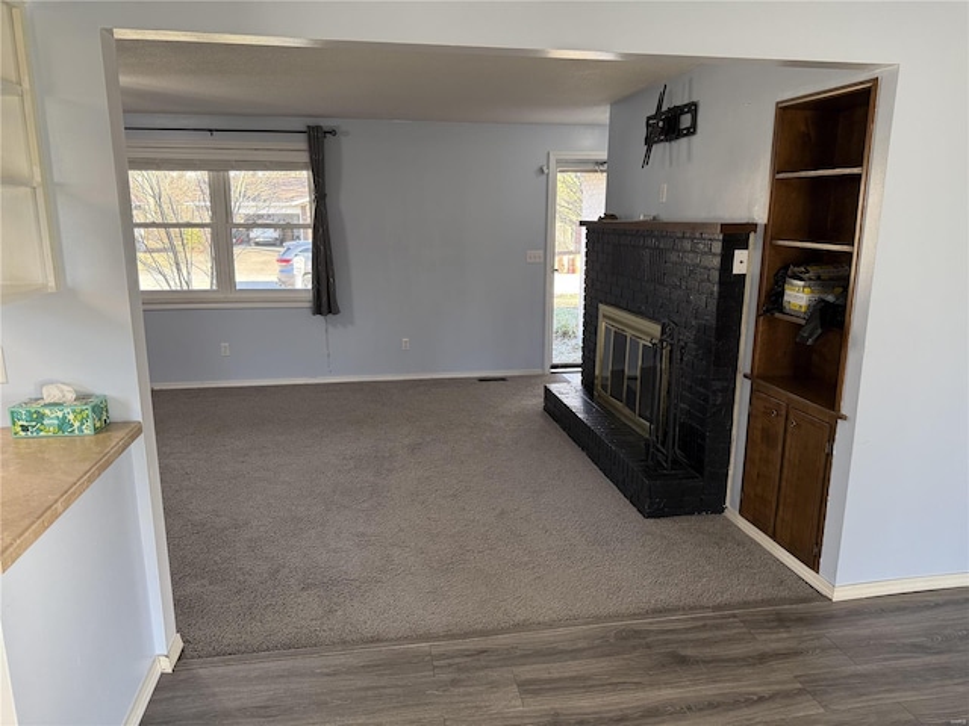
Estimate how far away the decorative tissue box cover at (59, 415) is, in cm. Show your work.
Edges: (9, 421), (109, 412)
Physical size ≈ 27.8 cm
Size in pixels = √((109 − 9)² + (421 − 412)²) = 100 px
Focal length ≈ 680 px
Depth = focal length × physical size / size in pixels = 680 × 27.8 / 100 = 189.0 cm
